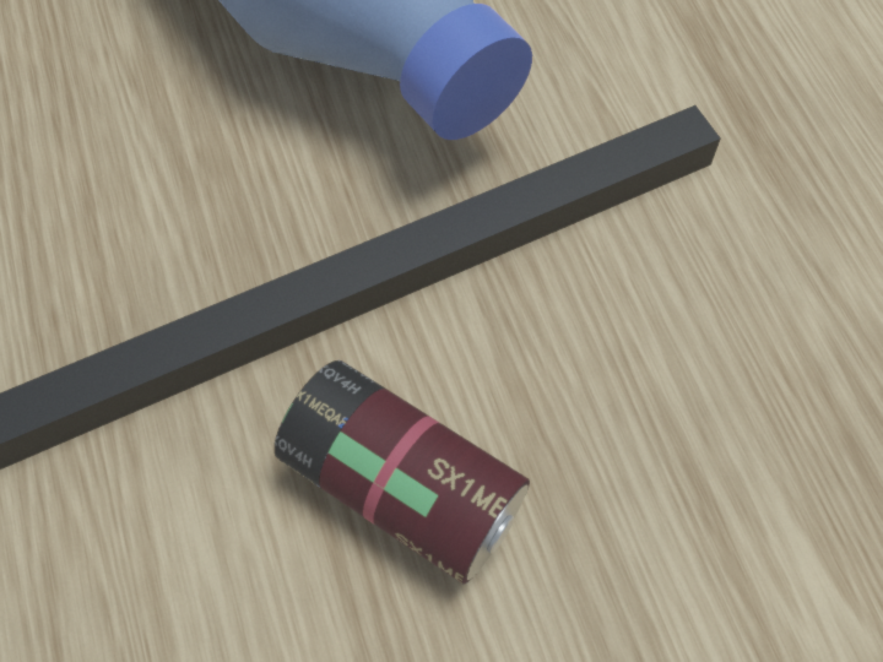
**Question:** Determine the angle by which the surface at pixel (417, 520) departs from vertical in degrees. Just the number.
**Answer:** 42

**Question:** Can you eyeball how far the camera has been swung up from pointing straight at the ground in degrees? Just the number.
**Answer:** 27

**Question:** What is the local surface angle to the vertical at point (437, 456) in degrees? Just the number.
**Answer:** 77

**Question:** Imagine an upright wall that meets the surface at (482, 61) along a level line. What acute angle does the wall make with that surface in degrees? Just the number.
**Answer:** 0

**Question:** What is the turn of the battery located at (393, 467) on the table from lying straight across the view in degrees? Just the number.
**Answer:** 34

